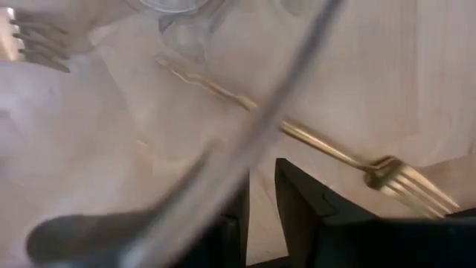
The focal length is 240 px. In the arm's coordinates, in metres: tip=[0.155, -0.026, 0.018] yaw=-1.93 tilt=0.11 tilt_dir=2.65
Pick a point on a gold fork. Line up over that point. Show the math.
Gold fork: at (335, 155)
Spot straight below the gripper: (256, 144)
Gap right in the image ≈ 0.047 m
Gap up in the image ≈ -0.009 m
Image right, in the arm's axes = (cos(yaw), sin(yaw)) = (cos(-1.93), sin(-1.93)) = (-0.352, -0.936)
Image up, in the arm's axes = (-sin(yaw), cos(yaw)) = (0.936, -0.352)
Move = gap right × image right + gap up × image up = 0.047 × (-0.352, -0.936) + (-0.009) × (0.936, -0.352) = (-0.025, -0.041) m
Goal = tip + move = (0.155, -0.026) + (-0.025, -0.041) = (0.130, -0.067) m
Length of the move = √((-0.025)² + (-0.041)²) = 0.048 m
Lined up before the move (within 0.02 m)? 0.048 ≥ 0.02, so no
